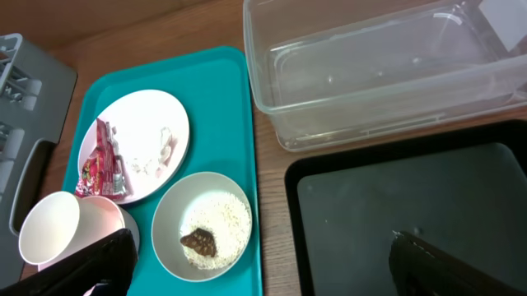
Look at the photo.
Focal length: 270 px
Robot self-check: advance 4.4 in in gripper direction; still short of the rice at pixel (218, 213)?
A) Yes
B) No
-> A
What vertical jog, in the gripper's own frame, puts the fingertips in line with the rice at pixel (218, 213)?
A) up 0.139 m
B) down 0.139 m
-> B
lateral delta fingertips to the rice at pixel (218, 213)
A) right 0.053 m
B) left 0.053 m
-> B
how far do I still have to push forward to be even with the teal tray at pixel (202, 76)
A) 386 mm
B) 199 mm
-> A
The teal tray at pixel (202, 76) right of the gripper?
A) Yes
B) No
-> B
